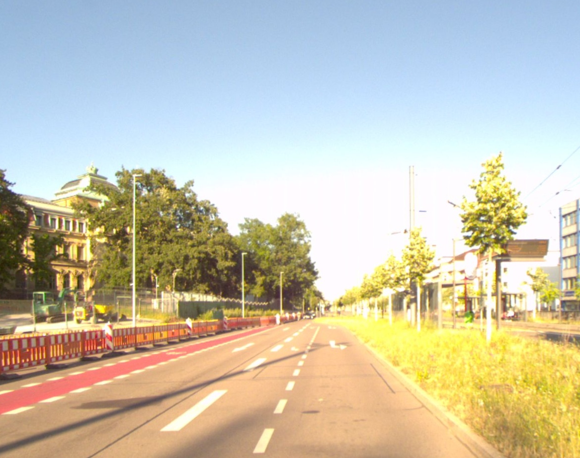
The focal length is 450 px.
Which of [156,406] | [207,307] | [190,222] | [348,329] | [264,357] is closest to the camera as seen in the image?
[156,406]

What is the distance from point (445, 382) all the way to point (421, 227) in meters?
14.7

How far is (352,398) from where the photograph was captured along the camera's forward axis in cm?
795

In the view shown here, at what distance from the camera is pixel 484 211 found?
12011 millimetres

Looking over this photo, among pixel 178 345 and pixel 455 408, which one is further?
pixel 178 345

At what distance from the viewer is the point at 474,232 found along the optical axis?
12.7 metres

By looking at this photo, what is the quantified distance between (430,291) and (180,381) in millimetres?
18356

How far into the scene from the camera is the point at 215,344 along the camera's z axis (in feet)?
77.4

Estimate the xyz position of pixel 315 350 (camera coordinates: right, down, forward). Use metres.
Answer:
(1.05, 4.87, 17.63)

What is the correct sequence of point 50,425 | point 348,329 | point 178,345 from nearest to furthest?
point 50,425
point 178,345
point 348,329

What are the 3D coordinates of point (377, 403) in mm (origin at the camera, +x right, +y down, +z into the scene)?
(1554, 3027, 7427)

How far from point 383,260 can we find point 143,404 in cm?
2629

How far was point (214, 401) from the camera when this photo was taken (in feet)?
27.1

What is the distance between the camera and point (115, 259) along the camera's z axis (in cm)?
7521

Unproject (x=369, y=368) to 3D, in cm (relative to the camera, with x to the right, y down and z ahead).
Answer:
(221, 384, 1191)

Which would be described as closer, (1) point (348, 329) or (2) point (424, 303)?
(2) point (424, 303)

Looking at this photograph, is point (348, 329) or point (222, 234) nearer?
point (348, 329)

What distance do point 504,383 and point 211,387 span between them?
6.21m

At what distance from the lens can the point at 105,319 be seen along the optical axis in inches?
1538

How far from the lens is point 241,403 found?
797 cm

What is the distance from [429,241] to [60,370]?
1669 centimetres

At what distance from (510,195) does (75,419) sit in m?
11.5

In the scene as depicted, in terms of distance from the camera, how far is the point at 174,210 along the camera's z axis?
73.7 metres
